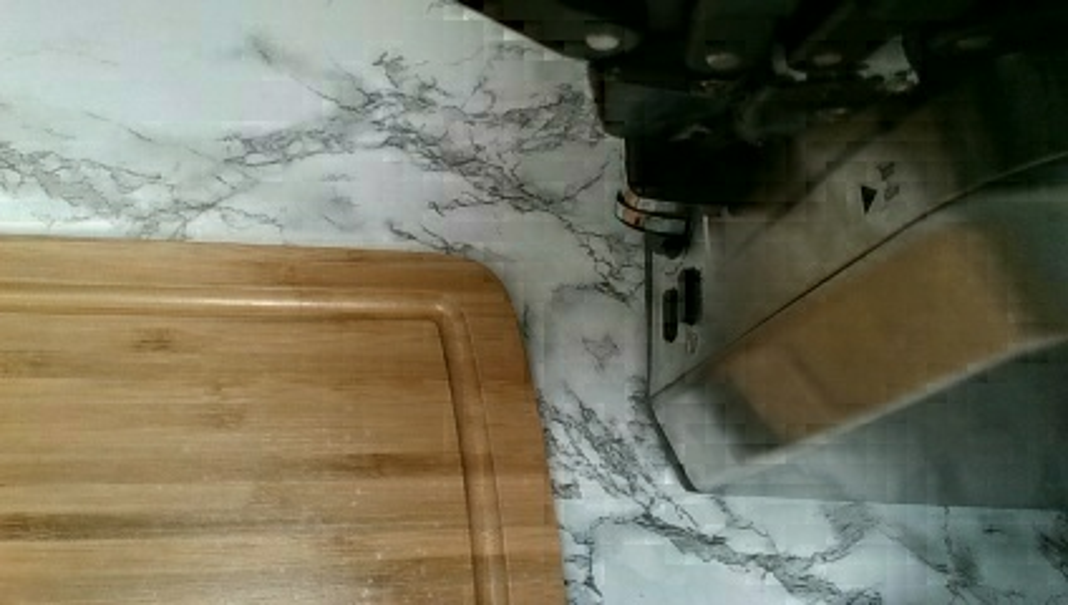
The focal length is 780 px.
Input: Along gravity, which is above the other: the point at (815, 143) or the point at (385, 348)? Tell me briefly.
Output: It's the point at (815, 143).
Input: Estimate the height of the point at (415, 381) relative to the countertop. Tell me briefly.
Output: It's 1.9 cm up.
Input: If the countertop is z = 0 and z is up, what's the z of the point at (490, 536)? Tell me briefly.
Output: Its height is 1.9 cm.
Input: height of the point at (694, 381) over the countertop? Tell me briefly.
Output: It's 6.0 cm up.
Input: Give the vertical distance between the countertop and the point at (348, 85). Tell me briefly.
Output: It's 0.0 cm up.
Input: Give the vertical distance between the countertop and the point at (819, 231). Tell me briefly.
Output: Its height is 12.7 cm.
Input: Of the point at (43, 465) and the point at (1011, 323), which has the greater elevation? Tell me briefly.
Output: It's the point at (1011, 323).
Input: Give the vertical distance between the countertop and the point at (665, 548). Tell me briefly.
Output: Its height is 0.0 cm.
